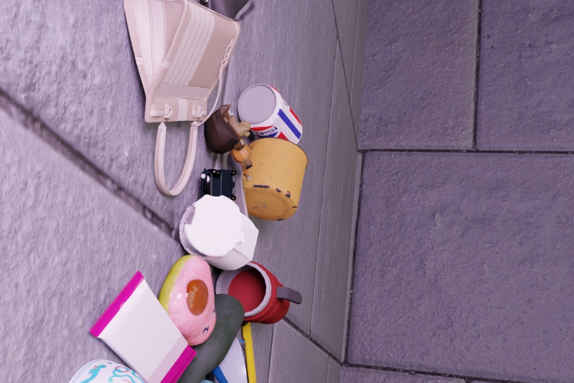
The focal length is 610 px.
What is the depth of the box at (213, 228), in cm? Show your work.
Endpoints: (179, 232), (258, 232)
Physical size: about 9.5 cm
Size in pixels = 258 - 179 = 79 px
Distance from the camera = focal length * physical size / size in pixels = 610 * 9.5 / 79 = 73.4 cm
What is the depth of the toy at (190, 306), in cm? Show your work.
Endpoints: (186, 255), (191, 346)
Physical size: about 10.4 cm
Size in pixels = sqrt((191 - 186)^2 + (346 - 255)^2) = 91 px
Distance from the camera = focal length * physical size / size in pixels = 610 * 10.4 / 91 = 69.7 cm
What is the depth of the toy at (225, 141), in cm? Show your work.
Endpoints: (224, 104), (248, 179)
Physical size: about 10.2 cm
Size in pixels = sqrt((248 - 224)^2 + (179 - 104)^2) = 79 px
Distance from the camera = focal length * physical size / size in pixels = 610 * 10.2 / 79 = 78.8 cm
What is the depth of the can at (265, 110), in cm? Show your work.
Endpoints: (244, 89), (297, 144)
Physical size: about 12.1 cm
Size in pixels = sqrt((297 - 244)^2 + (144 - 89)^2) = 76 px
Distance from the camera = focal length * physical size / size in pixels = 610 * 12.1 / 76 = 97.1 cm
